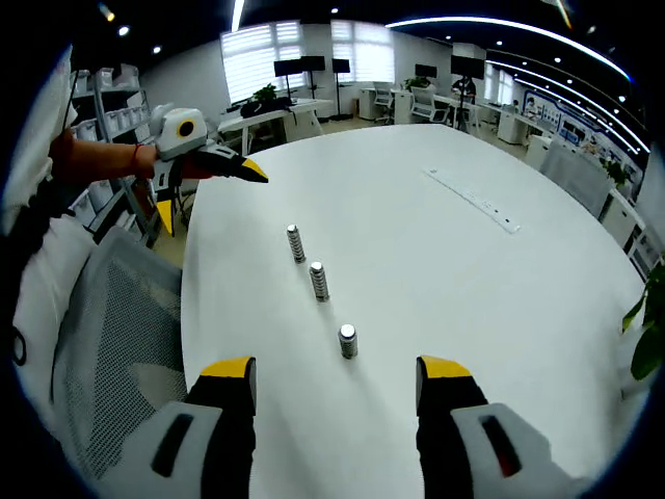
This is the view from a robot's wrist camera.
Please report the distance between the lens and the point at (x=495, y=241).
[A] 32 cm
[B] 19 cm
Answer: A
Now determine: the point at (x=350, y=321) or the point at (x=239, y=134), which is farther from the camera?
[A] the point at (x=350, y=321)
[B] the point at (x=239, y=134)
Answer: B
What is the true 3D distance from the point at (x=239, y=134) to the point at (x=409, y=239)?
[A] 448 cm
[B] 127 cm
[C] 238 cm
Answer: C
What depth would a depth sensor at the camera report for the point at (x=429, y=103)?
[A] 263 cm
[B] 460 cm
[C] 804 cm
Answer: A
Is the distance from the camera to the point at (x=409, y=239) smaller than the distance from the camera to the point at (x=200, y=414)?
[A] Yes
[B] No
Answer: B
